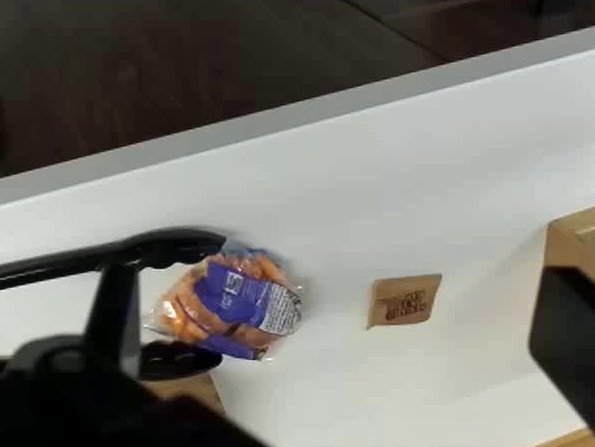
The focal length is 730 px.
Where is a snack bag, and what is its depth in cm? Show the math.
Pixel: (227, 309)
Opposite edges: (197, 344), (278, 263)
Size in pixels = √((278 − 197)² + (344 − 263)²) = 115 px
True size ≈ 8.2 cm
Distance from the camera = focal length × true size ÷ size in pixels = 730 × 8.2 ÷ 115 = 52.1 cm
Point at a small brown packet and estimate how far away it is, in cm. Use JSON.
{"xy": [402, 302], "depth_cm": 59.7}
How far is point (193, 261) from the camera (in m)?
0.494
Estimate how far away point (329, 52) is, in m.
0.625
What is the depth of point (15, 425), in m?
0.112
